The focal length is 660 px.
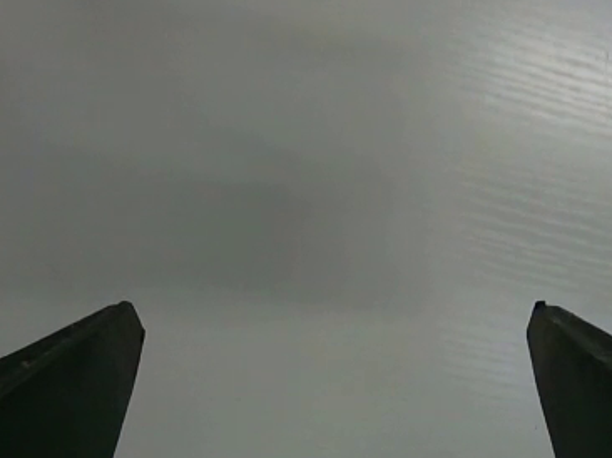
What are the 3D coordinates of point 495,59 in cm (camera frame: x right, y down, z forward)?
(6.5, -5.8, 22.0)

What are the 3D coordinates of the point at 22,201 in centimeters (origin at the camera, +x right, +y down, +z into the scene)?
(-10.5, -1.0, 25.2)

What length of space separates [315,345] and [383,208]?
0.062 m

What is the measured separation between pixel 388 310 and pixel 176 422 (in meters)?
0.101

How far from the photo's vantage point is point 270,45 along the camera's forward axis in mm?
226

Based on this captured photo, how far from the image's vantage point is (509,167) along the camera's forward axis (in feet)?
0.758

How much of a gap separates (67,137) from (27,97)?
19 mm

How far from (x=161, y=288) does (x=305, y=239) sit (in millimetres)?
60

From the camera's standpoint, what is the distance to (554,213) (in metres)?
0.234

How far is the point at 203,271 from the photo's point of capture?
0.254 m

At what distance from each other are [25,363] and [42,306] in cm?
16.7

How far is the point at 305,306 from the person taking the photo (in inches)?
10.02

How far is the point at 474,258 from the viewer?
0.243 meters

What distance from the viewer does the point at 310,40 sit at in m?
0.225

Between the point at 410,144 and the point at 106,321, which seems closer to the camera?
the point at 106,321

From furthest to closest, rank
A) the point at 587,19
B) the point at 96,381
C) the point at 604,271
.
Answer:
1. the point at 604,271
2. the point at 587,19
3. the point at 96,381

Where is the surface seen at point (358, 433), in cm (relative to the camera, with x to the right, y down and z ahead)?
(2.2, 8.5, 27.0)

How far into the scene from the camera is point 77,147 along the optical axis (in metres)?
0.244

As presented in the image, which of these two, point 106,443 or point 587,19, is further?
point 587,19

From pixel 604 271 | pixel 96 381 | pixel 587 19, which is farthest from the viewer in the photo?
pixel 604 271

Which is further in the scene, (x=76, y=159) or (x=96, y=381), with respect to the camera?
(x=76, y=159)

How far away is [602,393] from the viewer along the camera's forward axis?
3.92 inches

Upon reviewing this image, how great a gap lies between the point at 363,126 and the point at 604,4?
0.091 m
